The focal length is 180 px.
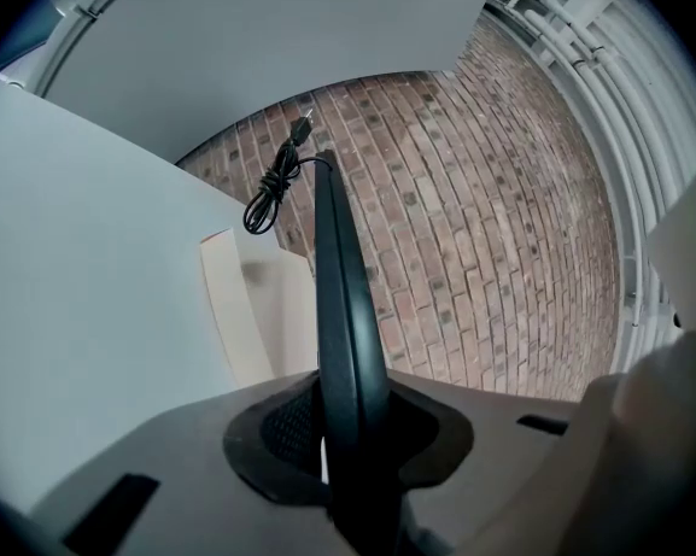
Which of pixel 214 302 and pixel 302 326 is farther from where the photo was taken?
pixel 302 326

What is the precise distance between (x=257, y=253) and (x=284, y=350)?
14.4 cm

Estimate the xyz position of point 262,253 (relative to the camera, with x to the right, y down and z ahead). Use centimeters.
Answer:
(-12.9, -3.7, 25.7)

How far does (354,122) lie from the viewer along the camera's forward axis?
1.575 ft

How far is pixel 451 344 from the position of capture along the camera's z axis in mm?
523

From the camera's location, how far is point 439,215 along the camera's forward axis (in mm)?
497

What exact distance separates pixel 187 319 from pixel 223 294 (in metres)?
0.05

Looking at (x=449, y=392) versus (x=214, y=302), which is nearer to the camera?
(x=449, y=392)

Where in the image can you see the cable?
[272, 189]

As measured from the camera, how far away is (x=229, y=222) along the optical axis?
287mm

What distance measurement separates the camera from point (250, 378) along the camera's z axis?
19.2 cm

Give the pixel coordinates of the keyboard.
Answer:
(341, 298)

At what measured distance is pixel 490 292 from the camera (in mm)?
510

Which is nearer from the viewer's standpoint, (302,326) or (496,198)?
(302,326)

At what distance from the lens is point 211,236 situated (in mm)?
196

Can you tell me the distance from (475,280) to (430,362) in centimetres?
29.7

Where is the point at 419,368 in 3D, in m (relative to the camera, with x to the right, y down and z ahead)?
(0.230, 0.290, 0.530)

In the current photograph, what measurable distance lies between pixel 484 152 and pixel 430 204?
317mm

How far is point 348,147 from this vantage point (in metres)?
0.49
